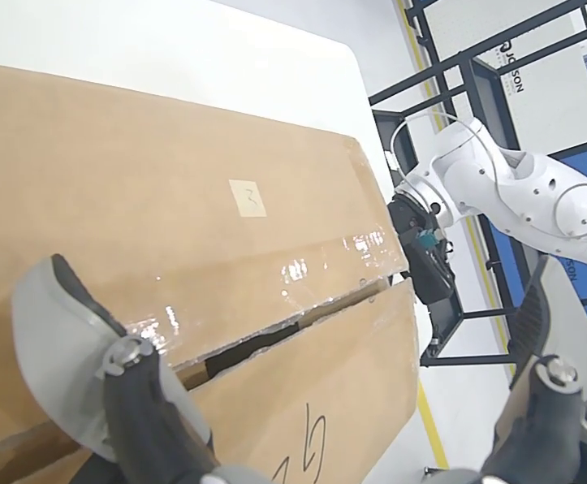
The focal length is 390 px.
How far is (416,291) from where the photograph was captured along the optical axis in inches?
13.95

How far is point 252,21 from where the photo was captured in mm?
512

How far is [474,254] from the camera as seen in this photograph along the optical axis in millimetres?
2812

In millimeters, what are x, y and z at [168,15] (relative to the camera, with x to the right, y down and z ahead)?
(-127, -230, 410)

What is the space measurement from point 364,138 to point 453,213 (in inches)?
11.93

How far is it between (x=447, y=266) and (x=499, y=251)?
2.79 metres

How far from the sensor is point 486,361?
1.04m

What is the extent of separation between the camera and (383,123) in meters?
1.24

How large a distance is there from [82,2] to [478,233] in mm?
3000

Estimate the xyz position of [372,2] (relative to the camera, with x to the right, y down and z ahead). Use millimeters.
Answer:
(484, -1495, 2363)

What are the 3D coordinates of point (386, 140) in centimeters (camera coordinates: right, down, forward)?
(29.7, -32.6, 122.9)

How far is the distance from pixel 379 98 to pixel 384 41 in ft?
5.38

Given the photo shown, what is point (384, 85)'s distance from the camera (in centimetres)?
225.2

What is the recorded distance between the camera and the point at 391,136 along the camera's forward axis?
4.108 ft

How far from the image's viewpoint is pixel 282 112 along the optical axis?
52.1cm

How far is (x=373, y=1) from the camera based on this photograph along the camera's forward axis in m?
2.37

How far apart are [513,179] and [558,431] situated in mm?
395
